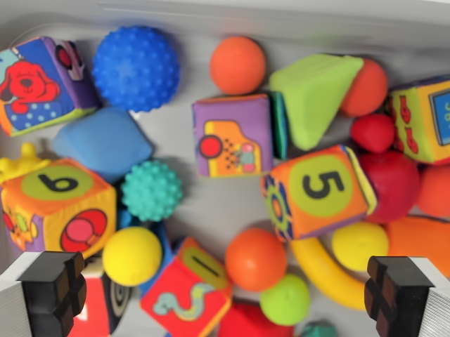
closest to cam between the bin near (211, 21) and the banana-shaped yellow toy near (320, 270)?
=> bin
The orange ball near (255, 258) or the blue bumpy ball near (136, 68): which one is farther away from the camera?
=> orange ball
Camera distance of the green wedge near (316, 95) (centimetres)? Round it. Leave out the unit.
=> 33
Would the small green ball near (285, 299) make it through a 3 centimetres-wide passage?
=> No
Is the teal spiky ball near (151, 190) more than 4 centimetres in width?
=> Yes
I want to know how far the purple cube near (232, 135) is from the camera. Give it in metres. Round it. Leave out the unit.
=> 0.35
